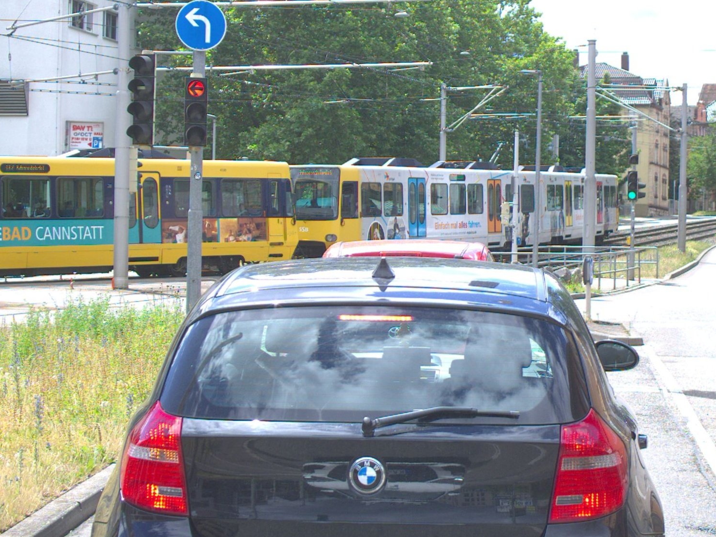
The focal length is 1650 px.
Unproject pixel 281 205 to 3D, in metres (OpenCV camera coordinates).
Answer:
(-2.31, -1.91, 50.02)

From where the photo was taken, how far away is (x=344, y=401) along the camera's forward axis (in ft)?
18.6

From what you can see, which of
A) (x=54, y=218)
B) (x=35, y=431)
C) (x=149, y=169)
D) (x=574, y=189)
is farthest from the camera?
(x=574, y=189)

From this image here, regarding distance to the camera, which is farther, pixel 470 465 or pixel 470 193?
pixel 470 193

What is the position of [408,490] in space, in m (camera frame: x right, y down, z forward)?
(0.13, 0.59, 4.40)

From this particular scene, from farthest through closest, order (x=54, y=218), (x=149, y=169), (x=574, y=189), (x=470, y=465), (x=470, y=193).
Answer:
(x=574, y=189)
(x=470, y=193)
(x=54, y=218)
(x=149, y=169)
(x=470, y=465)

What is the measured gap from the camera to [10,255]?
145 ft

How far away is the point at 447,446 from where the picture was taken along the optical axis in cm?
435

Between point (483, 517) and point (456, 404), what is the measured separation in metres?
0.71

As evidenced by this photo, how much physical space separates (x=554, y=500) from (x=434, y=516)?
339 millimetres

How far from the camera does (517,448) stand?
14.7ft

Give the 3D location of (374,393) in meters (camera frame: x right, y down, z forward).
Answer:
(0.05, 0.38, 5.03)

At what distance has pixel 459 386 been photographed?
16.6ft

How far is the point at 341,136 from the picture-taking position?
7264 centimetres

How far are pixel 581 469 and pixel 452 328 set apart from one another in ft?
1.73

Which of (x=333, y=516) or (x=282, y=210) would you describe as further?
(x=282, y=210)

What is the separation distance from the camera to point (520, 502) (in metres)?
4.38

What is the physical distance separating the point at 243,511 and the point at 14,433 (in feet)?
21.2

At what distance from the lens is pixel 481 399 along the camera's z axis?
16.5 ft

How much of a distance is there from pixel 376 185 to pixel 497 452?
4945cm

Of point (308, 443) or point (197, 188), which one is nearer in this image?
point (308, 443)

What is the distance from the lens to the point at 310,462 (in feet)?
14.6

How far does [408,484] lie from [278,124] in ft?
222
